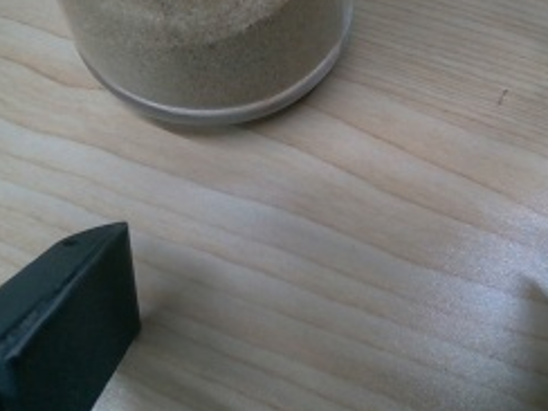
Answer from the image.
How far off is pixel [209, 304] from whoever took this picture?
A) 0.07 metres
B) 0.02 metres
C) 0.04 metres
D) 0.14 metres
A
How far is pixel [185, 142] from me, looking through this camera?
A) 0.06 metres
B) 0.09 metres
B
What's the depth of pixel [477, 142] in this frame?
A) 0.08 metres
B) 0.04 metres
C) 0.16 metres
D) 0.02 metres
A
Based on this photo, what's the distance between pixel [185, 142] and pixel [272, 311]?
A) 0.03 metres
B) 0.10 metres
C) 0.06 metres
A
